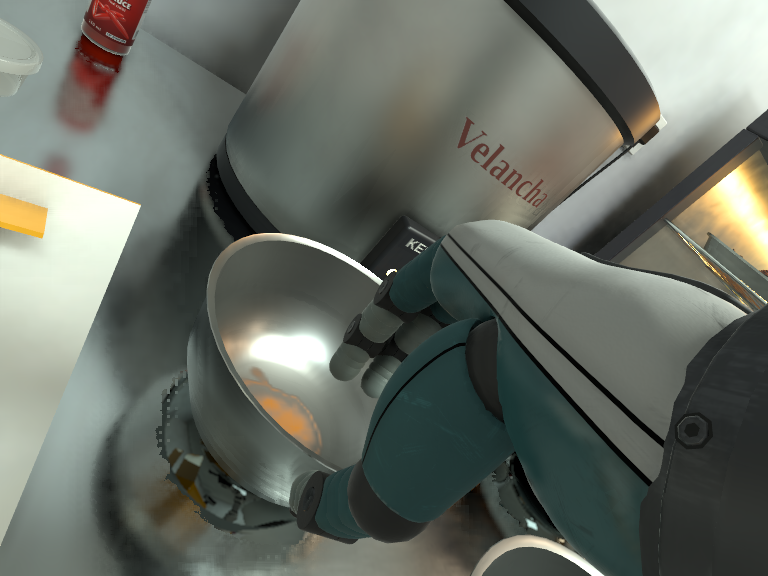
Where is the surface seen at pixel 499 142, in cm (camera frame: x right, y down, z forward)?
(8.8, -11.1, 34.3)

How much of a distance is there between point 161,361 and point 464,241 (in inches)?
8.32

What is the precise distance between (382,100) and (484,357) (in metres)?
0.296

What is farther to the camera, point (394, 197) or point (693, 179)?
point (693, 179)

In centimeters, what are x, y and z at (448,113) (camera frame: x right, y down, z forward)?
(4.7, -12.8, 33.2)

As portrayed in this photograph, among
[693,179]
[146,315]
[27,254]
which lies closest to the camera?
[27,254]

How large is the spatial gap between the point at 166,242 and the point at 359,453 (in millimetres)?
205

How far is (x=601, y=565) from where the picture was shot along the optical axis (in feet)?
0.202

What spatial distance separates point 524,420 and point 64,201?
0.292ft

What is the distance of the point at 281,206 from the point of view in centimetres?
39.2

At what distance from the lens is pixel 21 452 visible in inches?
3.79

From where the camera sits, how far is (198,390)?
208 mm

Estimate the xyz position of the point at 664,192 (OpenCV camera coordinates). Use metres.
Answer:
(0.652, -0.222, 1.051)

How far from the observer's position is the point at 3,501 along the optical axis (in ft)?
0.323

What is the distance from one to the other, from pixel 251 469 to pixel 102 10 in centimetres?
48.8

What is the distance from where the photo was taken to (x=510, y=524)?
36.4cm

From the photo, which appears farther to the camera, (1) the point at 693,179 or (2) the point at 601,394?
(1) the point at 693,179

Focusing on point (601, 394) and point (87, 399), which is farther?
point (87, 399)

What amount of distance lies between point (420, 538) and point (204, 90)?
554 mm

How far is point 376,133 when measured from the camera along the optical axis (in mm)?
347

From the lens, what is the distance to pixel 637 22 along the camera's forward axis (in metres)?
0.761

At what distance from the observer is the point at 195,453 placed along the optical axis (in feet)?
0.774

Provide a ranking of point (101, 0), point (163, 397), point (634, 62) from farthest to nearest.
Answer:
1. point (101, 0)
2. point (634, 62)
3. point (163, 397)
